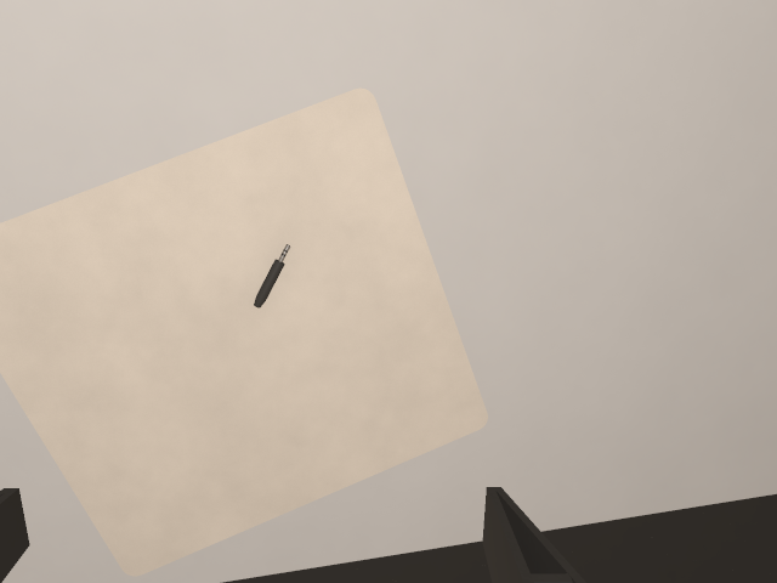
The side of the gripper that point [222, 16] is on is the left.
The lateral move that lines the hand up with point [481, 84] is 11cm to the right.
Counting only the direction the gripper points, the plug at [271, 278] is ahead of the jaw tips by 28cm.
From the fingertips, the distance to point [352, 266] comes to 30cm.
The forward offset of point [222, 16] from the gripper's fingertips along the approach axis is 30cm.
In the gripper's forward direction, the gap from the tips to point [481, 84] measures 32cm.
